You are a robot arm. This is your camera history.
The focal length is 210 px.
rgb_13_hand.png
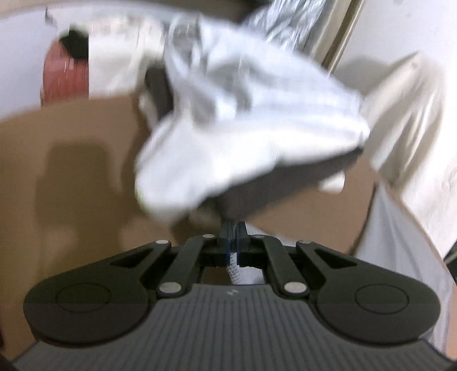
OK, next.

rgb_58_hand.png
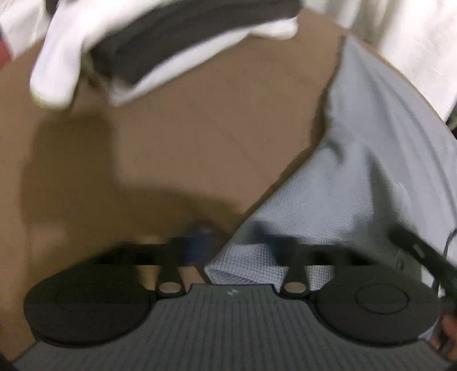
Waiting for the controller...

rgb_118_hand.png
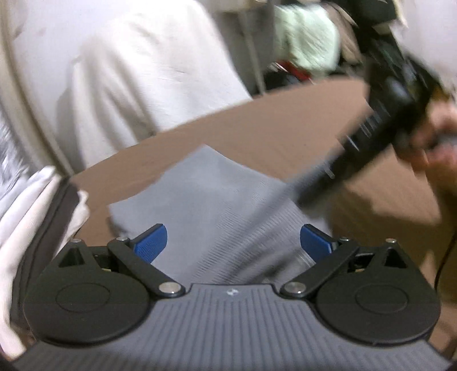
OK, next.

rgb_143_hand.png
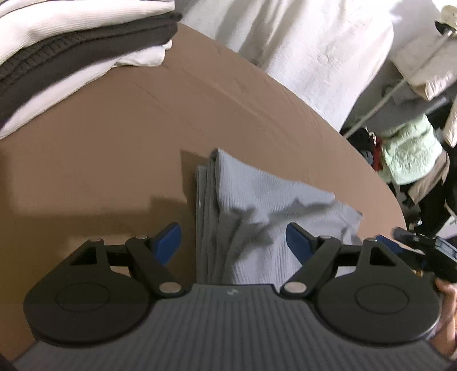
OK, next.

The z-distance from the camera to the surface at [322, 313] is 0.050 metres.
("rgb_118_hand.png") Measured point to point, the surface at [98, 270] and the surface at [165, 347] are 0.043 metres apart.
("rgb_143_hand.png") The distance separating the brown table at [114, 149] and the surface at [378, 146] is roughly 1.405 metres.
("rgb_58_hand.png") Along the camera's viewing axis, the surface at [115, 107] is 0.201 metres out.
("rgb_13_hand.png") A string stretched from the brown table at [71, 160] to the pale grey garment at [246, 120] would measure 0.265 metres.
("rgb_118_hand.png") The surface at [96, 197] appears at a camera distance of 0.386 metres.
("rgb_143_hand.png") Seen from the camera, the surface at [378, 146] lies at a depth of 1.105 metres.
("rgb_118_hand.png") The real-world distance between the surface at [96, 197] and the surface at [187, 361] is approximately 0.444 metres.
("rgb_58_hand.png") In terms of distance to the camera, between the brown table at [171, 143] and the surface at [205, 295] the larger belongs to the brown table at [171, 143].
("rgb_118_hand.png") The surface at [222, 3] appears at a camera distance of 0.676 metres.
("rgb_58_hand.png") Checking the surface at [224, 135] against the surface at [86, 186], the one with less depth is the surface at [86, 186].
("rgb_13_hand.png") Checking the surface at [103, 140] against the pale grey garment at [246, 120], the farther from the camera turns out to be the surface at [103, 140].
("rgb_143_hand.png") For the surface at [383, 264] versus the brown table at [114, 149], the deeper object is the brown table at [114, 149].
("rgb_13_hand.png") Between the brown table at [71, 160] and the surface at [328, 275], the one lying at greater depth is the brown table at [71, 160].
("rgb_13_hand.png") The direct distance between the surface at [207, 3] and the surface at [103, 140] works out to 0.646 metres.
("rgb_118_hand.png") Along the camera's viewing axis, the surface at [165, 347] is 0.040 metres out.
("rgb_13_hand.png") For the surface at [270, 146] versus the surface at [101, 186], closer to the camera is the surface at [270, 146].
